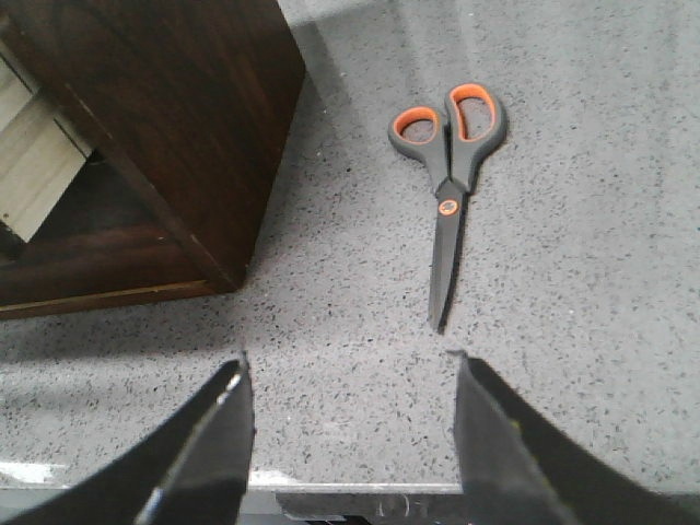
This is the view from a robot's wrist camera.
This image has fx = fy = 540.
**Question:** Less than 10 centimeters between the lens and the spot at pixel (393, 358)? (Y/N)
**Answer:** N

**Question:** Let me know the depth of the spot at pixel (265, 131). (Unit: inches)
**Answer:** The spot at pixel (265, 131) has a depth from the camera of 15.5 inches.

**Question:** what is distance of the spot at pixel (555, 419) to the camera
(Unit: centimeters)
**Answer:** The spot at pixel (555, 419) lies at roughly 23.0 centimeters from the camera.

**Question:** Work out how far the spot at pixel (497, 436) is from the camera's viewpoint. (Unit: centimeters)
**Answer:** The estimated depth of the spot at pixel (497, 436) from the camera is 8.0 centimeters.

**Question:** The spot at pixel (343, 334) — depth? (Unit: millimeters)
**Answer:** The camera is separated from the spot at pixel (343, 334) by 295 millimeters.

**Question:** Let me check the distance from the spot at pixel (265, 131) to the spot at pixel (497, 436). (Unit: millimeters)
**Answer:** The spot at pixel (497, 436) lies at a distance from the spot at pixel (265, 131) of about 344 millimeters.

